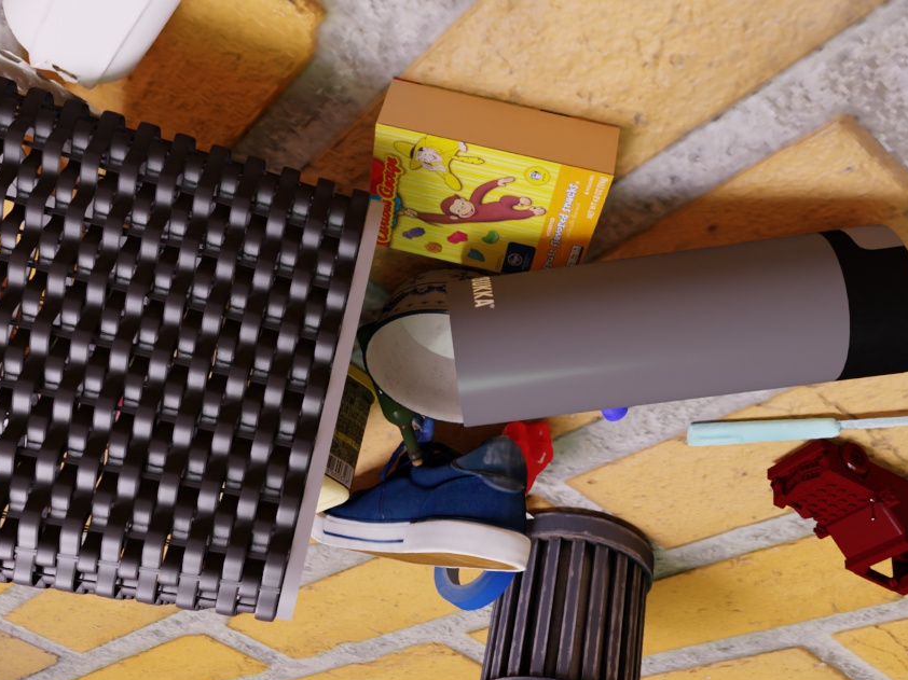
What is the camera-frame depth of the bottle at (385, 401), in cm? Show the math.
Opposite edges: (360, 327), (422, 462)
Real size across the view: about 10.5 cm
Size in the image = sqrt((422 - 360)^2 + (462 - 327)^2) = 149 px
Focal length: about 990 px
Depth = focal length * real size / size in the image = 990 * 10.5 / 149 = 69.8 cm
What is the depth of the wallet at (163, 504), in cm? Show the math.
Opposite edges: (114, 499), (214, 508)
Real size across the view: about 10.0 cm
Size in the image = sqrt((214 - 114)^2 + (508 - 499)^2) = 100 px
Depth = focal length * real size / size in the image = 990 * 10.0 / 100 = 99.0 cm
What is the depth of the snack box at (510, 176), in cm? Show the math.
Opposite edges: (372, 160), (602, 209)
Real size across the view: about 13.3 cm
Size in the image = sqrt((602 - 372)^2 + (209 - 160)^2) = 235 px
Depth = focal length * real size / size in the image = 990 * 13.3 / 235 = 56.0 cm
